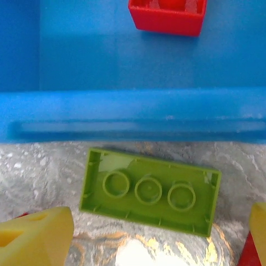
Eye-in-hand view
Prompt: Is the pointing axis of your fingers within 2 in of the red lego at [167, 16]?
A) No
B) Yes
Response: A

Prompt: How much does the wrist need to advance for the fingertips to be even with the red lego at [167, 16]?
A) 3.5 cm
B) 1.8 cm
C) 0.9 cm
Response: A

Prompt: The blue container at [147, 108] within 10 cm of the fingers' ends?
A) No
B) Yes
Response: B

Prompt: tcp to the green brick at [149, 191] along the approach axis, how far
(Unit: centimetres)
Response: 1.5 cm.

